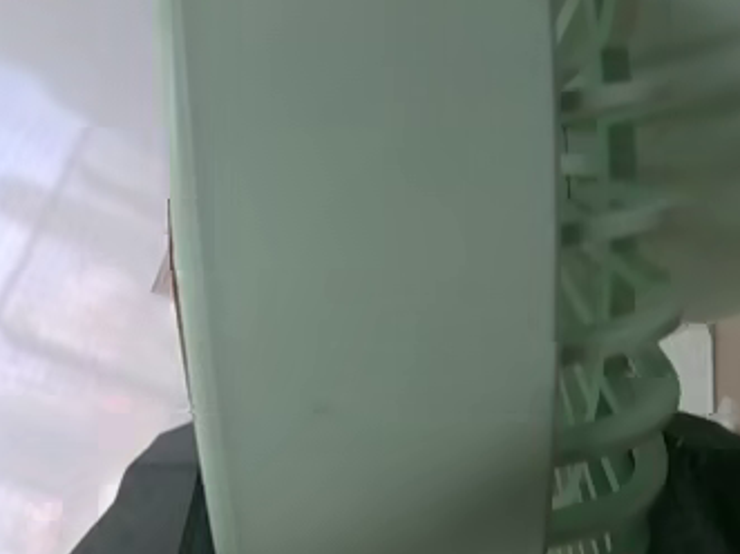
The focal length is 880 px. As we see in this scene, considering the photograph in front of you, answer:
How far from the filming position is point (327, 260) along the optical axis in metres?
0.06

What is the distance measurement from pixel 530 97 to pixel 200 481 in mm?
40

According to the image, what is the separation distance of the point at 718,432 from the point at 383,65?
0.05m

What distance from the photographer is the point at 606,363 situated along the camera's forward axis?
67 millimetres

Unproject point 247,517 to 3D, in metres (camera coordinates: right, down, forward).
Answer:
(-0.009, 0.017, 0.062)

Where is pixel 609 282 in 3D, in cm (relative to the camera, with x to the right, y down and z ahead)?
(1.8, 0.0, 6.7)

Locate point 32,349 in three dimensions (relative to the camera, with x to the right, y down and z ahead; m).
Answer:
(-0.368, 0.080, 0.969)

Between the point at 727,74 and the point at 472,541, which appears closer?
the point at 472,541

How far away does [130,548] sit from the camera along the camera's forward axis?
6.5cm

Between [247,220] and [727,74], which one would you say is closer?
[247,220]

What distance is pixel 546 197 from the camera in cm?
5.9

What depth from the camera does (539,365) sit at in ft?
0.20

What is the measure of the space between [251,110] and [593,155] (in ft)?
0.09

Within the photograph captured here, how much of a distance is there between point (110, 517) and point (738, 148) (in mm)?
72

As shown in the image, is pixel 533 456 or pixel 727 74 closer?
pixel 533 456

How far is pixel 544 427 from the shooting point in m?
0.06

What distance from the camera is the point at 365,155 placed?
5.8 centimetres

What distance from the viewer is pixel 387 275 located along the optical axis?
0.191 feet

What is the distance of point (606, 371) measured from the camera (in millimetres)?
68

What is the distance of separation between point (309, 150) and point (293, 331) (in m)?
0.01

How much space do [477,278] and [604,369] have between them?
0.051 feet
